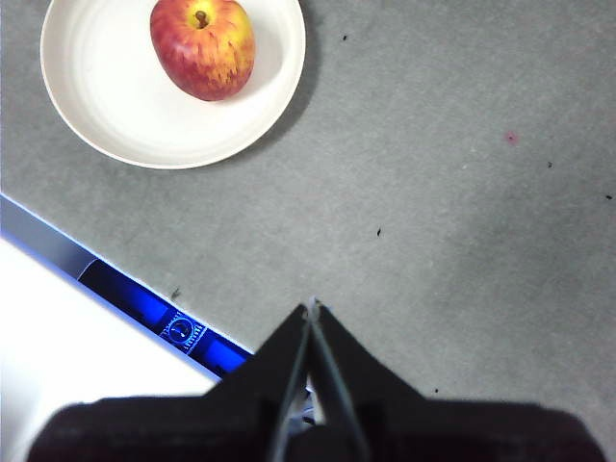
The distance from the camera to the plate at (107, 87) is 348 millimetres.
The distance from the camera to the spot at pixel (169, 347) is 328 millimetres.
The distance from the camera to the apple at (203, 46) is 289 millimetres.
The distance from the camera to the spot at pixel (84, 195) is 339 millimetres.
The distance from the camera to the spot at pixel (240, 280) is 335 millimetres.
